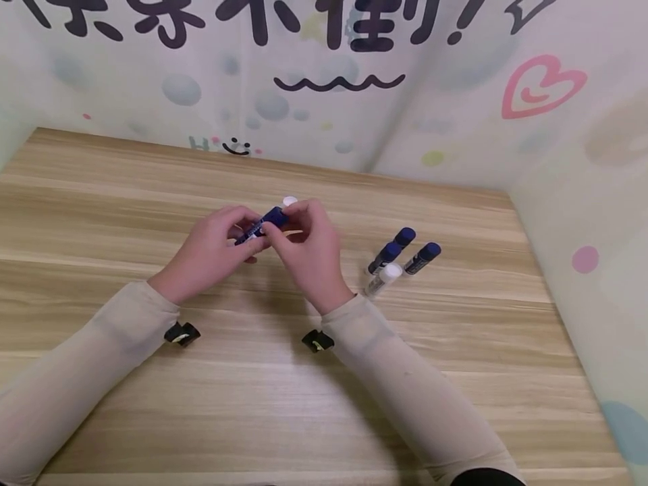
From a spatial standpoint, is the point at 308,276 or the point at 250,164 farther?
the point at 250,164

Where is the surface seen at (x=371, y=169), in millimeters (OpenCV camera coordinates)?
(103, -176, 706)

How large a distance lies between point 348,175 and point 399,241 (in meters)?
0.246

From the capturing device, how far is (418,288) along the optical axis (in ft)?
1.892

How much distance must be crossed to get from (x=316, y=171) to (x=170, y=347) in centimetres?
45.9

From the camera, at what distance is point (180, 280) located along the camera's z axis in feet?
1.158

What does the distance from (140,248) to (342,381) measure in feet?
1.250

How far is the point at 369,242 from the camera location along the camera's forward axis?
2.001 ft

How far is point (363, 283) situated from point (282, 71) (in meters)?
0.395

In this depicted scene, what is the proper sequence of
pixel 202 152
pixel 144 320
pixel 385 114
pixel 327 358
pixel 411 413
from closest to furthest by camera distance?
pixel 144 320
pixel 411 413
pixel 327 358
pixel 385 114
pixel 202 152

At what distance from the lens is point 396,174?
718mm

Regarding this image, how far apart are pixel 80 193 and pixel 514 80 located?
0.753 m

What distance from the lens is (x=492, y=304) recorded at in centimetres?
59.3

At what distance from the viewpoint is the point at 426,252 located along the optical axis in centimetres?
51.9

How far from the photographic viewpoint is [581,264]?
1.884ft

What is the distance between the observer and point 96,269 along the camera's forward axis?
18.46 inches

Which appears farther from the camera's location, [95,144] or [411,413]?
[95,144]

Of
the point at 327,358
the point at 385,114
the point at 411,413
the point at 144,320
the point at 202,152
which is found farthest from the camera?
the point at 202,152

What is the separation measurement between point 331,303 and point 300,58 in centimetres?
39.0

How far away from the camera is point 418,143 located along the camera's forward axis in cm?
65.1

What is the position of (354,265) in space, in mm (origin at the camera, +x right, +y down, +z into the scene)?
(54, 45, 574)

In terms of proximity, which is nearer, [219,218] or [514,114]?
[219,218]

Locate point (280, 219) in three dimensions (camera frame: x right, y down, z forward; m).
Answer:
(-0.056, -0.034, 0.415)
